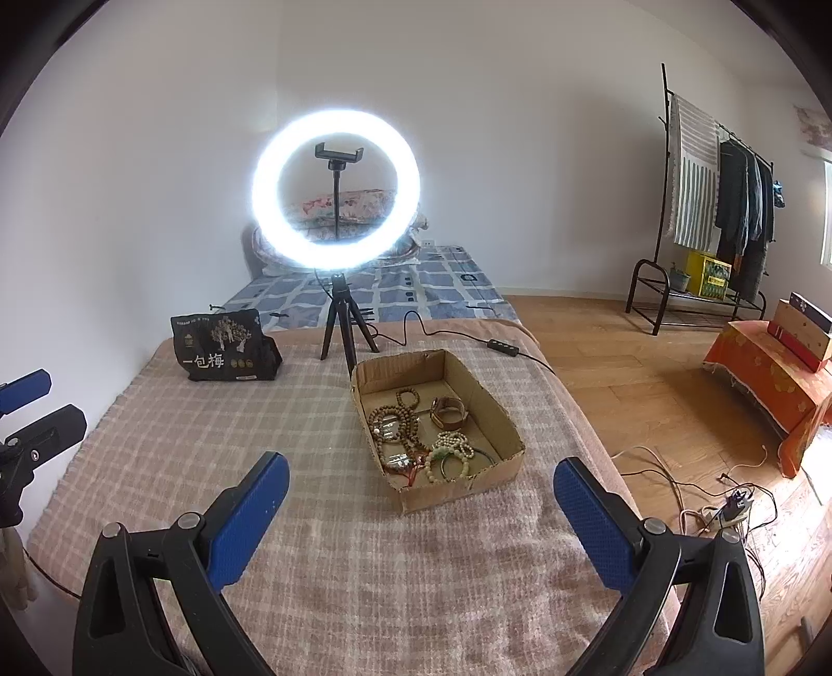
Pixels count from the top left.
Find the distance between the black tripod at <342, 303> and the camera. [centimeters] 55 centimeters
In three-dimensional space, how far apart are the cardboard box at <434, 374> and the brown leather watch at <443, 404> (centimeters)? 9 centimeters
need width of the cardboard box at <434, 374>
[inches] 7 inches
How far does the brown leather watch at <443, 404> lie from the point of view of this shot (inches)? 19 inches
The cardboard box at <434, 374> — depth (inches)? 22 inches
